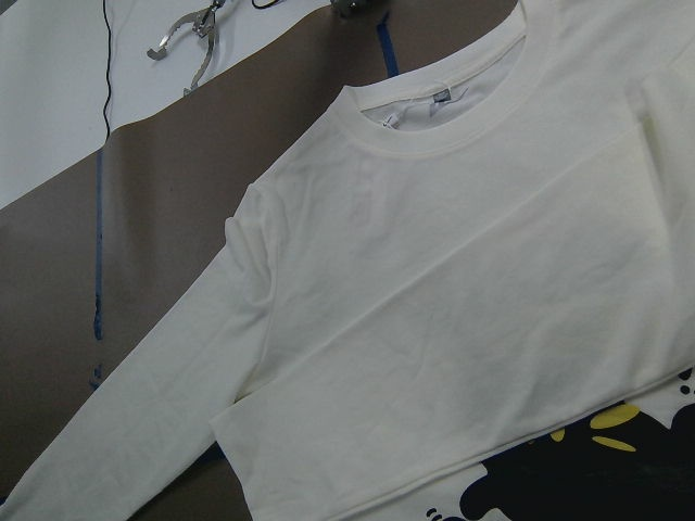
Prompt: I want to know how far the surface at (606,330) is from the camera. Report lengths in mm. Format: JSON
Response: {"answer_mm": 315}

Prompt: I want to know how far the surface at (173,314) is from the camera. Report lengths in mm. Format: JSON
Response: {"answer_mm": 508}

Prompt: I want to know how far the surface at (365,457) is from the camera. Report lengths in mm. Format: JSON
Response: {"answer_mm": 369}

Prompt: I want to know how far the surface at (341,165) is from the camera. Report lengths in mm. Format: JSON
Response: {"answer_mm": 454}

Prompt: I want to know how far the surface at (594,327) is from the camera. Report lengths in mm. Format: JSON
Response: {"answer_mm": 319}

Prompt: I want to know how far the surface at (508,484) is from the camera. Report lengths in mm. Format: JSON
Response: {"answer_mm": 319}

